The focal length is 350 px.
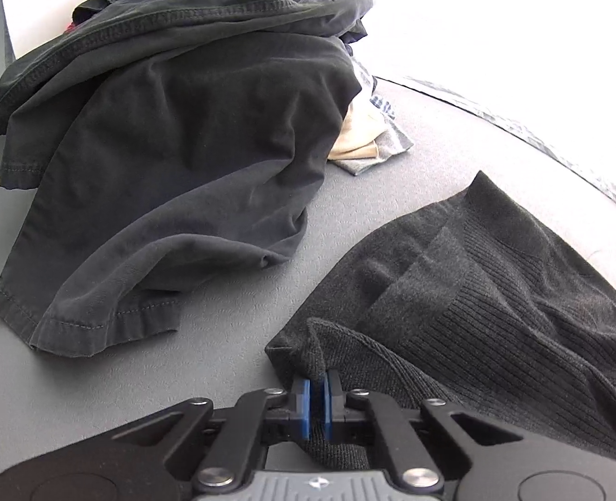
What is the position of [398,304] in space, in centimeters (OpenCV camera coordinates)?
(5.2, 3.1, 19.4)

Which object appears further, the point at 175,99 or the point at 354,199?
the point at 354,199

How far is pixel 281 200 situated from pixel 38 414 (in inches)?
9.35

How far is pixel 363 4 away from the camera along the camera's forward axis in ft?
1.000

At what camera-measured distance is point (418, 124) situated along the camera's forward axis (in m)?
0.410

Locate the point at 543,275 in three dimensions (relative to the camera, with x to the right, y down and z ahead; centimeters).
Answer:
(18.5, 1.4, 22.9)

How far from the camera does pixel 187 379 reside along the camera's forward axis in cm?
18.2

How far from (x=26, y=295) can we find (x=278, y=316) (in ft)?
0.668

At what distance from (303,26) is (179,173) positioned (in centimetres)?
16.4

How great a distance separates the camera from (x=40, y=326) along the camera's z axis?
0.497 feet

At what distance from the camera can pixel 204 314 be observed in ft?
0.695

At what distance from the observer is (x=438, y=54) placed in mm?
469

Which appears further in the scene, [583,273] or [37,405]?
[583,273]

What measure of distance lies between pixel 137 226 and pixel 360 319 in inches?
5.75

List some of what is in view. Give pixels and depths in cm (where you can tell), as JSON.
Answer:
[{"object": "dark ribbed knit garment", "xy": [495, 291]}, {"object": "grey tabletop", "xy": [86, 398], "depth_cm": 16.6}]

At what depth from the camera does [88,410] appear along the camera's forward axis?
161 millimetres

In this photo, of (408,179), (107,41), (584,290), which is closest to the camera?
(107,41)

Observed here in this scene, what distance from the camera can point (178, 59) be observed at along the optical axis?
22.2cm
